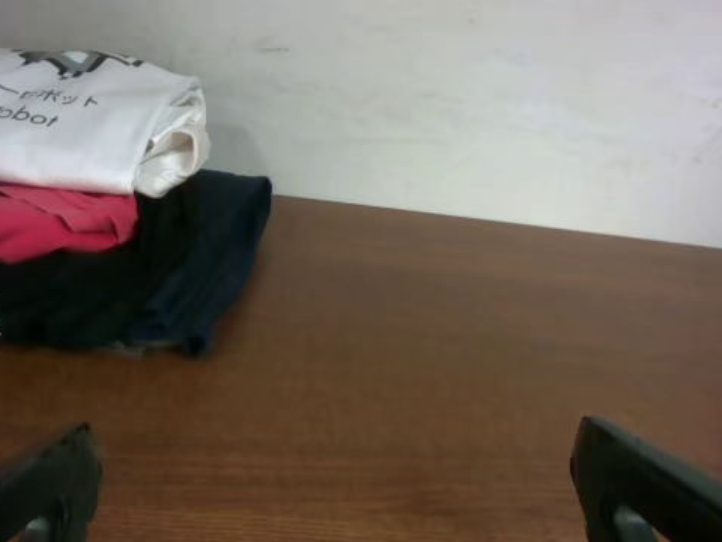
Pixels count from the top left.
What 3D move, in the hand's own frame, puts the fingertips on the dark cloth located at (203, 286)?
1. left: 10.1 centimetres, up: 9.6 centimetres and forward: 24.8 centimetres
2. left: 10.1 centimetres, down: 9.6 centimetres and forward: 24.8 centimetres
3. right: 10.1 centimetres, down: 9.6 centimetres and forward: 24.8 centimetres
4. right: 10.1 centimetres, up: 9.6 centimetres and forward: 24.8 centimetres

2

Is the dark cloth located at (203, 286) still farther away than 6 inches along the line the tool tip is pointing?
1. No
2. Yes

2

